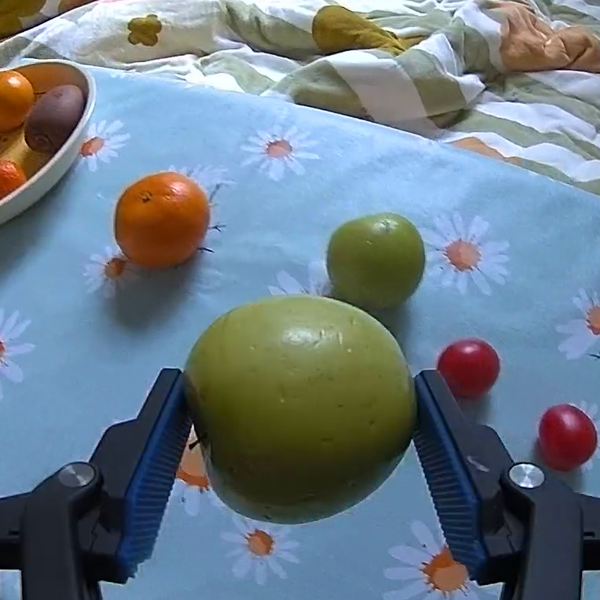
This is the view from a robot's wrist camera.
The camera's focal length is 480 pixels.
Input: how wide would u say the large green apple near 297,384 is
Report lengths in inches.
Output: 1.9
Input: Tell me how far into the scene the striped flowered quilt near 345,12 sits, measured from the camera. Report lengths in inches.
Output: 27.6
